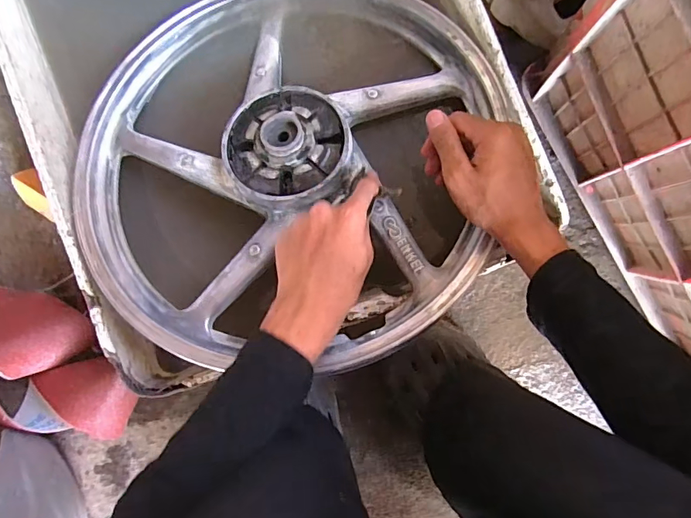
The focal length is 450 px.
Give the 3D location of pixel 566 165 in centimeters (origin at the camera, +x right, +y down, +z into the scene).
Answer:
(26.4, -11.2, 53.3)

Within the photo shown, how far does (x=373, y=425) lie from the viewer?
55.4cm

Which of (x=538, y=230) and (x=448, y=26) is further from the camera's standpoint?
(x=448, y=26)

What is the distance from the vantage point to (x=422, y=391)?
0.496m

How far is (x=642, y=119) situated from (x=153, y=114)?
495mm

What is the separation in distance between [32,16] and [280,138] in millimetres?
375

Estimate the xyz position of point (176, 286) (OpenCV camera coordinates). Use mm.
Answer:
(-212, 34, 564)

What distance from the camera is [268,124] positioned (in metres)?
0.435

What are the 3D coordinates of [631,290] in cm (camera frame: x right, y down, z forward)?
(33.8, 3.7, 52.9)

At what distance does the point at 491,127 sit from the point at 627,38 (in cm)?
12.4

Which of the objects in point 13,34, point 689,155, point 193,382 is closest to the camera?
point 689,155

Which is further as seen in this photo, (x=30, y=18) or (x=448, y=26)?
(x=30, y=18)

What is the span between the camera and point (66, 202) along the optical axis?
1.515 feet

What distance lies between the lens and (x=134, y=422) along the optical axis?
1.823 ft

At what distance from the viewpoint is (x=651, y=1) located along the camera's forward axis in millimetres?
320

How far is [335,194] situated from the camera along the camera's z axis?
44.3 centimetres

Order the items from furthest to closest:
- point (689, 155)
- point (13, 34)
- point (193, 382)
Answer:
point (13, 34) > point (193, 382) > point (689, 155)

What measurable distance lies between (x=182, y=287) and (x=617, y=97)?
51.3cm

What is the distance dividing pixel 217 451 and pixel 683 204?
416 millimetres

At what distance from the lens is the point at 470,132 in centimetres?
38.0

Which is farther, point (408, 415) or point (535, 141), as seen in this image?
point (408, 415)

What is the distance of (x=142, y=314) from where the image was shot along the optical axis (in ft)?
1.374

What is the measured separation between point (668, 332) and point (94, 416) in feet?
2.155
